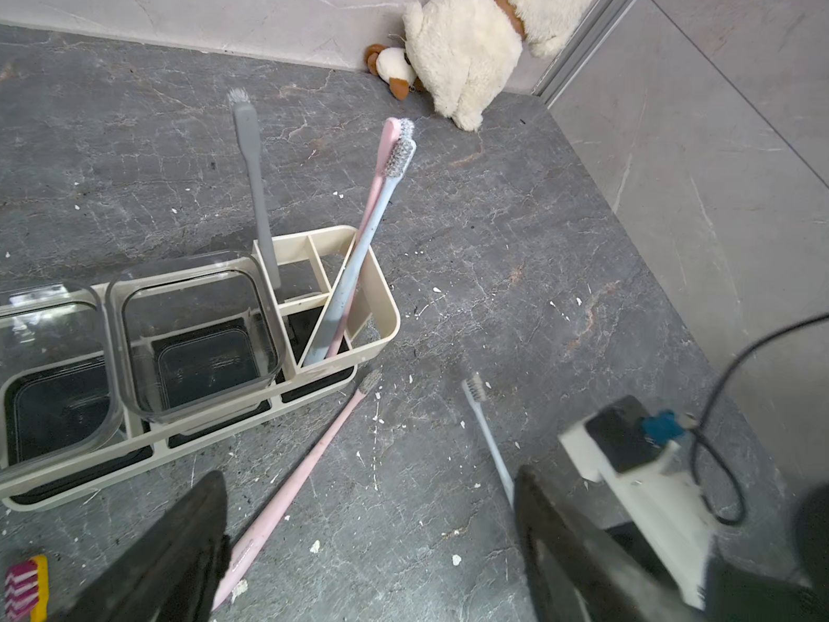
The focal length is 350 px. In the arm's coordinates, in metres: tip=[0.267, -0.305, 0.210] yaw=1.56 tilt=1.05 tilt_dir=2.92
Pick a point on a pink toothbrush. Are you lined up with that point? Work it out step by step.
Pink toothbrush: at (251, 542)
Going straight down, the gripper lands at: (279, 511)
Gap right in the picture ≈ -0.016 m
Gap up in the picture ≈ -0.017 m
Picture right, in the arm's axes = (cos(yaw), sin(yaw)) = (cos(1.56), sin(1.56)) = (0.011, 1.000)
Picture up, in the arm's axes = (-sin(yaw), cos(yaw)) = (-1.000, 0.011)
Move = gap right × picture right + gap up × picture up = -0.016 × (0.011, 1.000) + (-0.017) × (-1.000, 0.011) = (0.017, -0.016) m
Goal = tip + move = (0.267, -0.305) + (0.017, -0.016) = (0.284, -0.321) m
Distance to move = √(0.017² + (-0.016)²) = 0.023 m
Lined up (within 0.02 m)? 0.023 ≥ 0.02, so no
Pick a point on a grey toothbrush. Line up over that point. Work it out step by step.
Grey toothbrush: at (471, 384)
Going straight down, the gripper lands at: (279, 511)
Gap right in the picture ≈ 0.174 m
Gap up in the picture ≈ 0.102 m
Picture right, in the arm's axes = (cos(yaw), sin(yaw)) = (cos(1.56), sin(1.56)) = (0.011, 1.000)
Picture up, in the arm's axes = (-sin(yaw), cos(yaw)) = (-1.000, 0.011)
Move = gap right × picture right + gap up × picture up = 0.174 × (0.011, 1.000) + 0.102 × (-1.000, 0.011) = (-0.100, 0.175) m
Goal = tip + move = (0.267, -0.305) + (-0.100, 0.175) = (0.167, -0.130) m
Distance to move = √((-0.100)² + 0.175²) = 0.202 m
Lined up already (within 0.02 m)? 0.202 ≥ 0.02, so no
